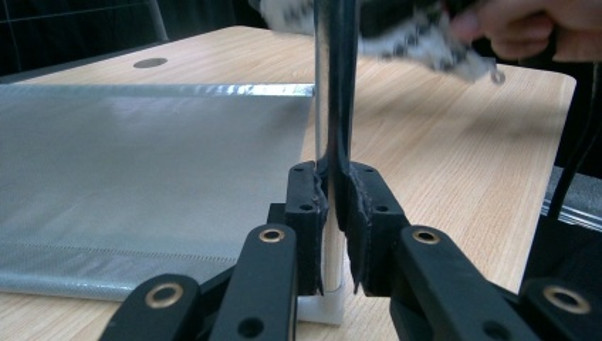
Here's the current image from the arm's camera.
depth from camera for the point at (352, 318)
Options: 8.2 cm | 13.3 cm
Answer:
13.3 cm
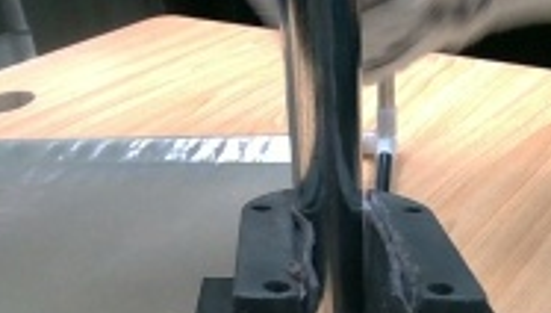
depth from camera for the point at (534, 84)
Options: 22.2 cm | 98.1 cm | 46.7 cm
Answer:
46.7 cm
